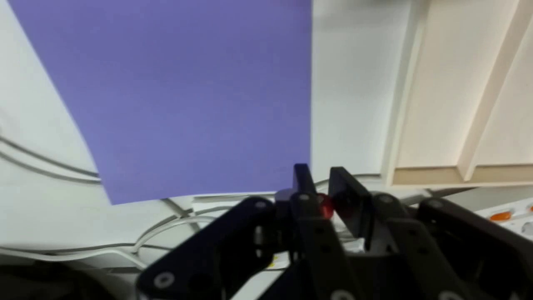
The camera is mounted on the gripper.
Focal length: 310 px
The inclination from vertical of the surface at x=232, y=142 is 89 deg.
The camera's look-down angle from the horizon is 52 deg.
